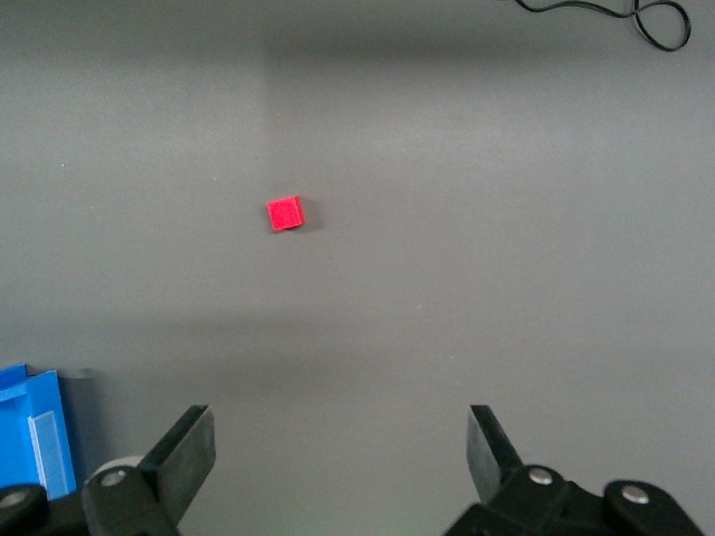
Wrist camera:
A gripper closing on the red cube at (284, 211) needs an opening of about 4.1 centimeters.
